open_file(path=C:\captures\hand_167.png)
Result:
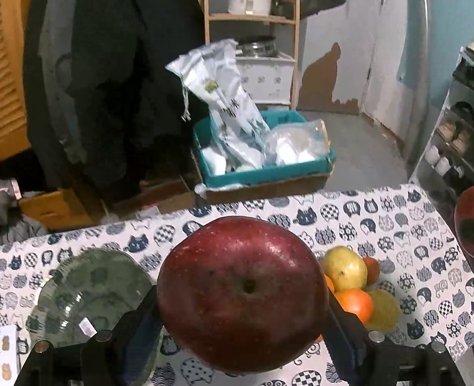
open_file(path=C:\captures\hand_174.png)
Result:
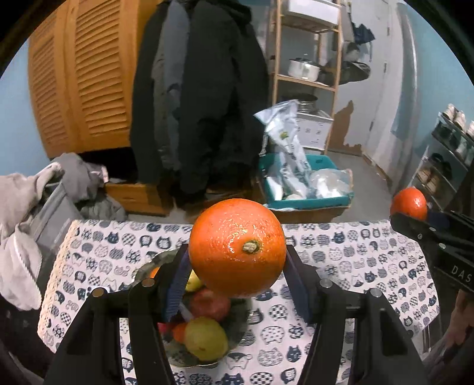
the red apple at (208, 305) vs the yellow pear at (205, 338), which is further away red apple
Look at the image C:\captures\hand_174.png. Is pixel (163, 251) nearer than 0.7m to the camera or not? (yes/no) yes
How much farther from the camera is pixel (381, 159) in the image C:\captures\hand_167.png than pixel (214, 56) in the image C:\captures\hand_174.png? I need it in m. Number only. 0.871
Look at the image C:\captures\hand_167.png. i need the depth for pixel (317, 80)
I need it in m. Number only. 1.528
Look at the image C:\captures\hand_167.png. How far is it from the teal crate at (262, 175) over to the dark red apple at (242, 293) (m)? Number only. 0.489
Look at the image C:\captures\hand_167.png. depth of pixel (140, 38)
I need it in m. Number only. 0.433
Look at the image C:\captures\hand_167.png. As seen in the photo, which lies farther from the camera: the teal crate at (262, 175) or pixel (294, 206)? teal crate at (262, 175)
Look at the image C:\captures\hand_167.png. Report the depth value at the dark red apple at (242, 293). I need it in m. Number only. 0.073
